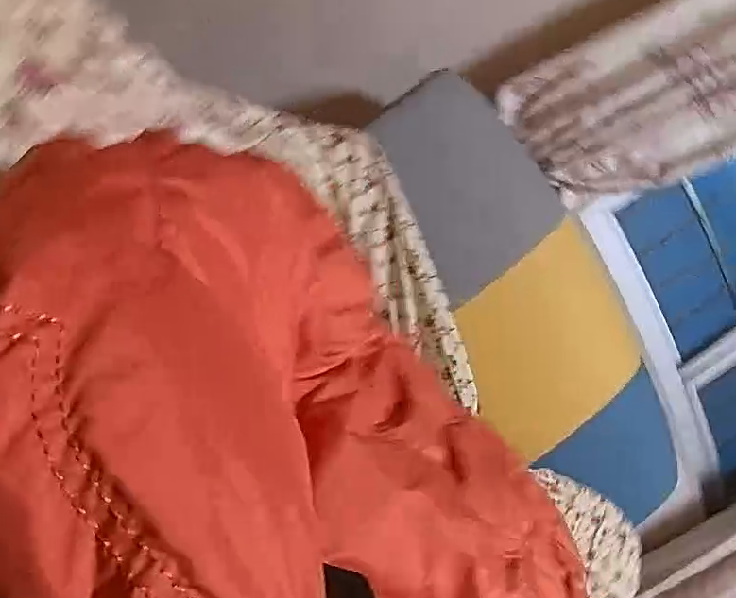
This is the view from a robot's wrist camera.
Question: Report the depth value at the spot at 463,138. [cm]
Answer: 112.0 centimeters

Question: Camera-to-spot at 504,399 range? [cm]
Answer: 116.1 centimeters

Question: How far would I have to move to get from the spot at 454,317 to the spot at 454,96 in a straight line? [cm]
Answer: 43.8 centimeters

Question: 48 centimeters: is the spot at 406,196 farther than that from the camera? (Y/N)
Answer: Y

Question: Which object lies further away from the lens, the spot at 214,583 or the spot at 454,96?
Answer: The spot at 454,96

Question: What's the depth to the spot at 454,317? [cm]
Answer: 113.3 centimeters

